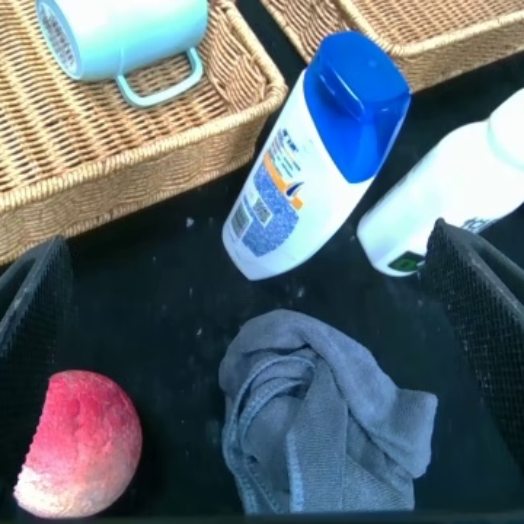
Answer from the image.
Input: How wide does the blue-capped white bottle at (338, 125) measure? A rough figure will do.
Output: The span of the blue-capped white bottle at (338, 125) from edge to edge is 5 centimetres.
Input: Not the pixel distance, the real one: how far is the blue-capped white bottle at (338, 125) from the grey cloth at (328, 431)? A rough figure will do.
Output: The estimated distance from the grey cloth at (328, 431) to the blue-capped white bottle at (338, 125) is 14 centimetres.
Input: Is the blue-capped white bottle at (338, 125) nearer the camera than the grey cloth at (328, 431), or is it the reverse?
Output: Looking at the blue-capped white bottle at (338, 125) and the grey cloth at (328, 431), what sits nearer the lens is the blue-capped white bottle.
